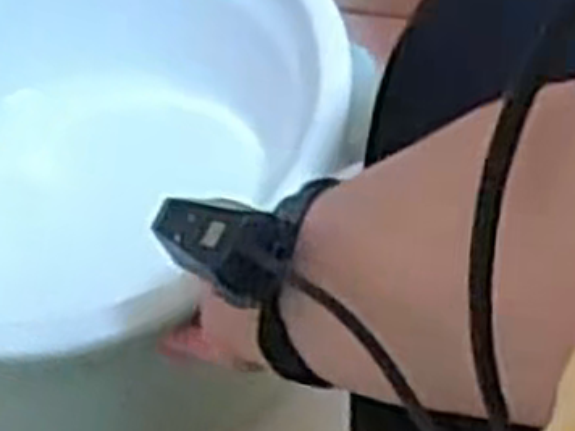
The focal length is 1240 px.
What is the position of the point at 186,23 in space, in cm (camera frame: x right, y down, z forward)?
(-7.6, -14.3, 93.7)

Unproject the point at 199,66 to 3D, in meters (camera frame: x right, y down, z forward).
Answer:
(-0.067, -0.112, 0.945)

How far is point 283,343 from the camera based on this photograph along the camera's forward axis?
531mm

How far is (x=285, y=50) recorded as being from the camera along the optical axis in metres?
0.88

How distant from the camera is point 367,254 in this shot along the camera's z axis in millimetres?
442

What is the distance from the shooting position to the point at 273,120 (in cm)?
90.2

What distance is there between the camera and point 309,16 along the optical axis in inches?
32.94

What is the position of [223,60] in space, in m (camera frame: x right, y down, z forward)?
(-0.048, -0.115, 0.937)

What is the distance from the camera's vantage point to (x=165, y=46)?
951mm

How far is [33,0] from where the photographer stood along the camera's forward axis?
94.2 centimetres

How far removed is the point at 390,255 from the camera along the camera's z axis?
1.413ft

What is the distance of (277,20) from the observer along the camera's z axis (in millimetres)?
882
